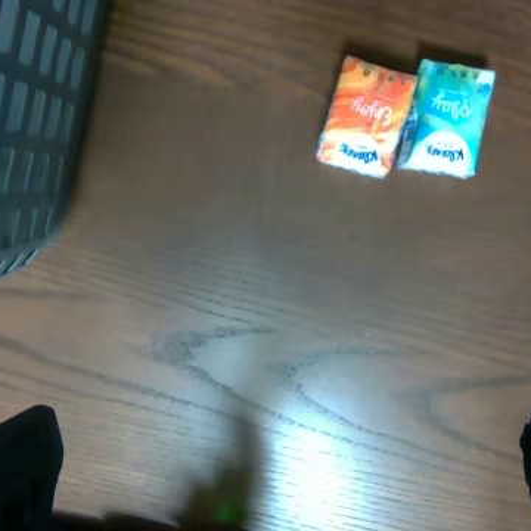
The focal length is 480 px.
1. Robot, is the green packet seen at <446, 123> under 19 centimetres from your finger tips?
No.
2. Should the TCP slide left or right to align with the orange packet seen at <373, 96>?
For the orange packet seen at <373, 96>, it's right.
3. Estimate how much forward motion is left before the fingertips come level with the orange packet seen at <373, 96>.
Still 0.28 metres.
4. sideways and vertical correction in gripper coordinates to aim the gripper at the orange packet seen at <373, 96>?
Move the gripper 0.06 metres to the right and 0.03 metres up.
